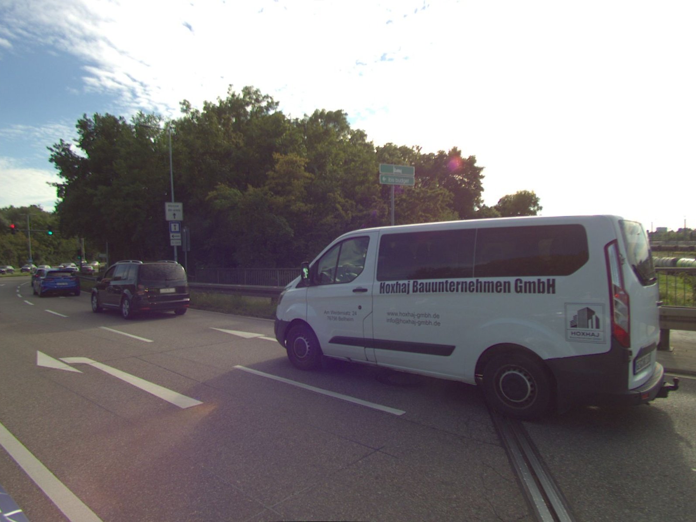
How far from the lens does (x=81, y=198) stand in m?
29.8

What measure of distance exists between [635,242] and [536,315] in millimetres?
959

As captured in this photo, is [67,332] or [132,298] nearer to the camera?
[67,332]

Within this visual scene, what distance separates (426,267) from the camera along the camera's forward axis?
17.0 ft

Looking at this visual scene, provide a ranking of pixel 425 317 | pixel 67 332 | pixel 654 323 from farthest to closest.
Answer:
pixel 67 332 > pixel 425 317 > pixel 654 323

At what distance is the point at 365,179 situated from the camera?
24.2 metres

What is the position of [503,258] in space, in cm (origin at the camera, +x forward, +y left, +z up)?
(424, -148, 3)

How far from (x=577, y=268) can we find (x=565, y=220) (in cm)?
44

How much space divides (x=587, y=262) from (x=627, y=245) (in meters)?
0.33

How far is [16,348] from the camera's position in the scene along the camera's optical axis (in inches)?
302

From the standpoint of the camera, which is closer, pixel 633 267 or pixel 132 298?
pixel 633 267

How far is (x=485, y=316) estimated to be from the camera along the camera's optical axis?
14.2ft

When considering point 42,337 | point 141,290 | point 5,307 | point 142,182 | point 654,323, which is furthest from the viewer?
point 142,182

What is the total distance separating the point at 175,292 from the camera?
1172 centimetres

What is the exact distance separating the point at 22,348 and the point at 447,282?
25.7 ft

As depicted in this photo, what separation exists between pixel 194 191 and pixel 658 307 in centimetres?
2400

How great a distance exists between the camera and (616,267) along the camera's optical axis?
3.77 m

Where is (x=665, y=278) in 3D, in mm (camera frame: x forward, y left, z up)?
(3671, -2557, -139)

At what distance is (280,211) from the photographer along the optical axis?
864 inches

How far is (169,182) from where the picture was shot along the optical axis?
2455cm

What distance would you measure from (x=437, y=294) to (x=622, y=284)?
5.34 ft

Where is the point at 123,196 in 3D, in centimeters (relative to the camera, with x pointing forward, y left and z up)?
(2475, 1321, 366)

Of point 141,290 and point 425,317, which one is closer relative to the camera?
point 425,317
